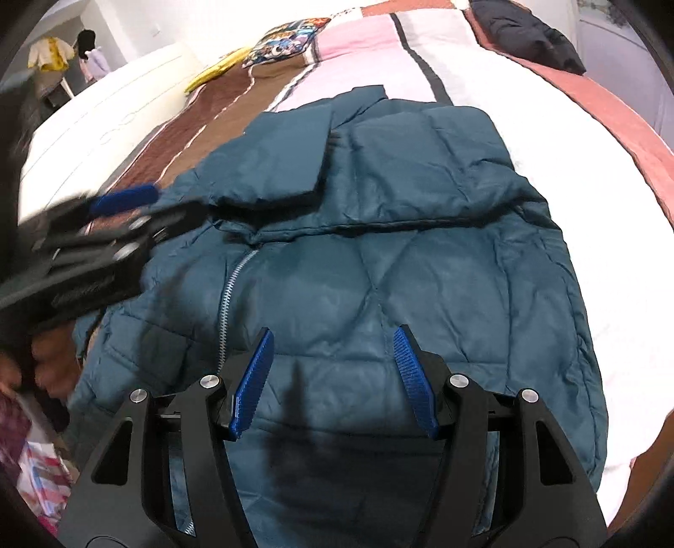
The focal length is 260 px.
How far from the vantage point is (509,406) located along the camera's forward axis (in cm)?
6.0

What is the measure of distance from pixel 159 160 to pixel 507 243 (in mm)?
895

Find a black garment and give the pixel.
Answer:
(526, 30)

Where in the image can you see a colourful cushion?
(287, 37)

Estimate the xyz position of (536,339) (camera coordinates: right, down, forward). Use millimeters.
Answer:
(119, 41, 114)

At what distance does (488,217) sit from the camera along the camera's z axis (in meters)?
0.173

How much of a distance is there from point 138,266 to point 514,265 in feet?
0.740

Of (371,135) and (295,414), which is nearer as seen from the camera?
(295,414)

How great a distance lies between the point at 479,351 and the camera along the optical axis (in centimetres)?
12.6

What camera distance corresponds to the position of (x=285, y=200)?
19.4 centimetres

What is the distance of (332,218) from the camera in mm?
202

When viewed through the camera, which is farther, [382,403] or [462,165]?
[462,165]

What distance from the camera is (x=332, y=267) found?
0.183m

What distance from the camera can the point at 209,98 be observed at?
2.882 feet

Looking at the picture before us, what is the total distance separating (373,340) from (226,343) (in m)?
0.107

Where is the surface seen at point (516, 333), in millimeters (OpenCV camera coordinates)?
(108, 38, 122)

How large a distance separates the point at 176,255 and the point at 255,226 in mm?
119

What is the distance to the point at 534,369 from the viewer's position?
0.348 ft

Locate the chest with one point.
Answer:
[413, 168]

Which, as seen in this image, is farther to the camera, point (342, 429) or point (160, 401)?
point (342, 429)
